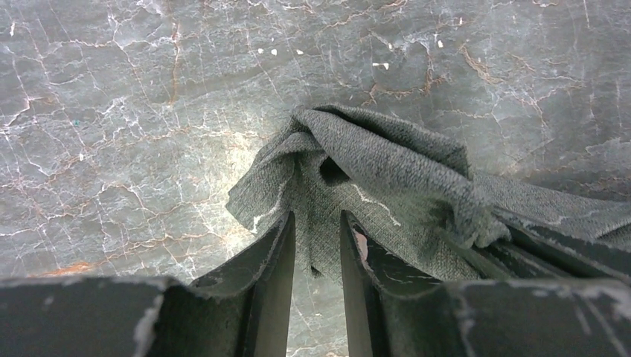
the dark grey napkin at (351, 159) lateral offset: Right 13 mm
